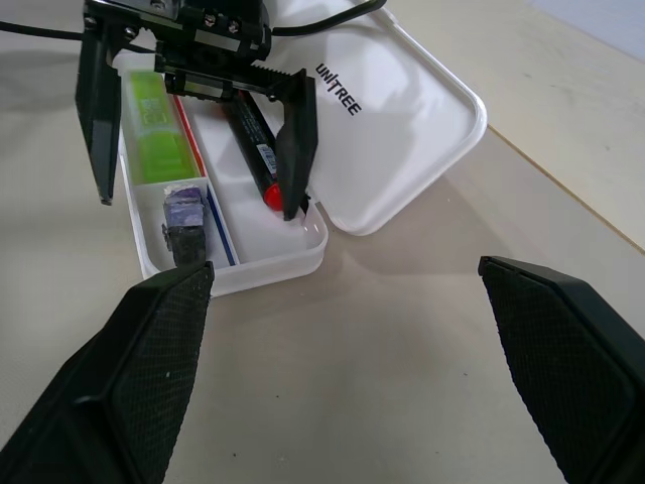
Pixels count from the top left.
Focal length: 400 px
what's the real distance the lime-green marker @ <151, 107> to the red marker @ <251, 132>
Measure in centimeters. Return JSON.
Answer:
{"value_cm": 6.1}
camera to the lime-green marker @ <151, 107> distance pls
Measure in centimeters. Return JSON.
Answer:
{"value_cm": 22.7}
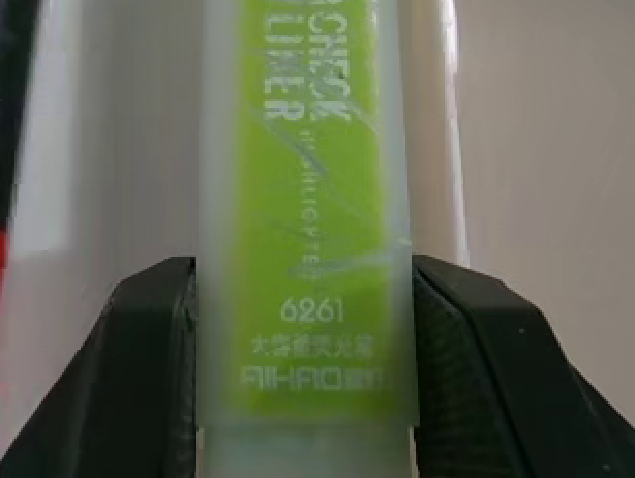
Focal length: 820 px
what's the real distance the spot at pixel <468, 286> to the lime-green marker @ <311, 94>
Measure in centimeters. Return JSON.
Answer:
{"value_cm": 2.9}
camera to the lime-green marker @ <311, 94> distance pls
Measure in centimeters. Return JSON.
Answer:
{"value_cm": 9.6}
